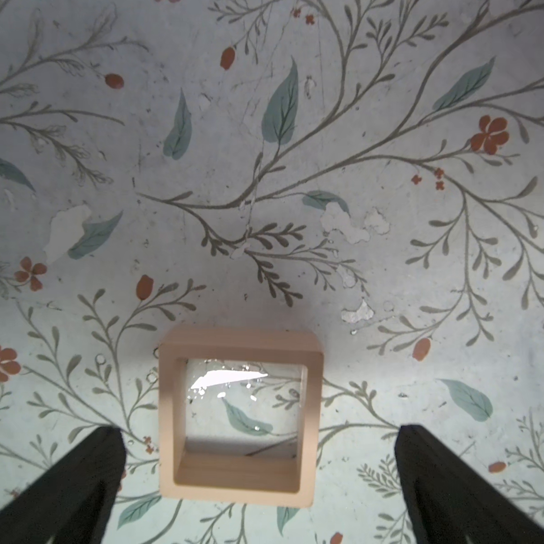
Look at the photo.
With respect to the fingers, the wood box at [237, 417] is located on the left.
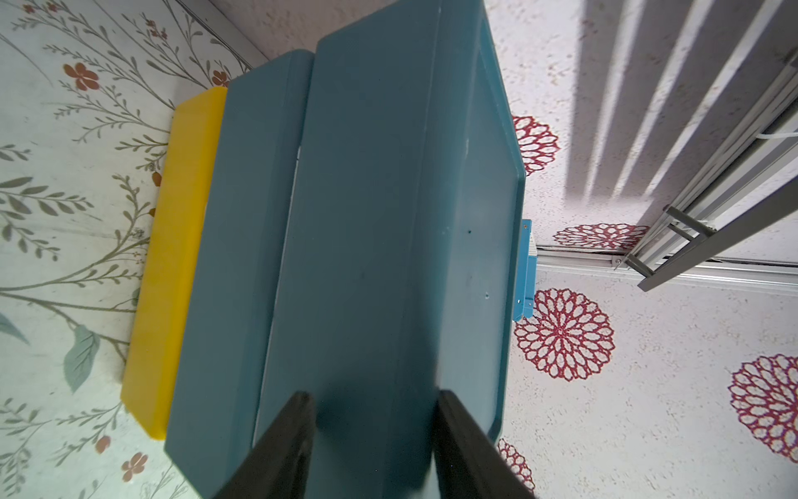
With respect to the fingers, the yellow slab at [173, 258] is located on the left.
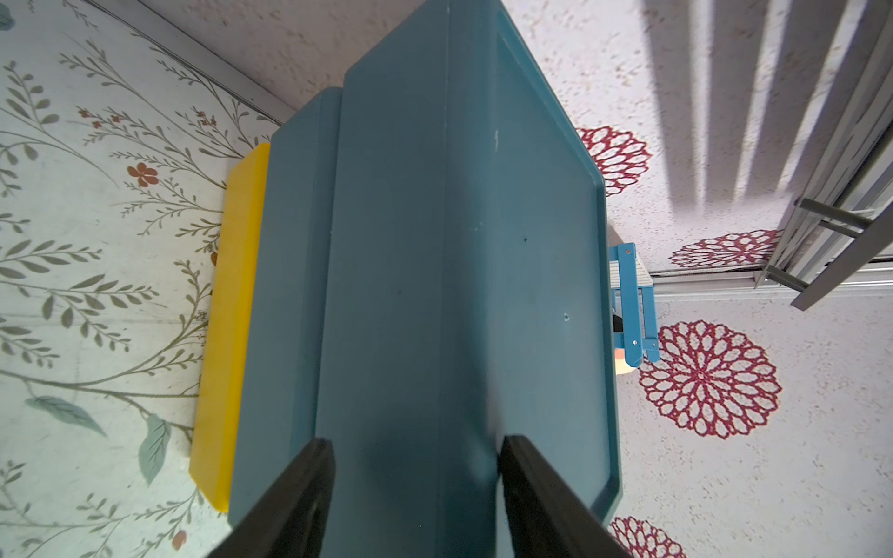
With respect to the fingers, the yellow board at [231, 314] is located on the left.
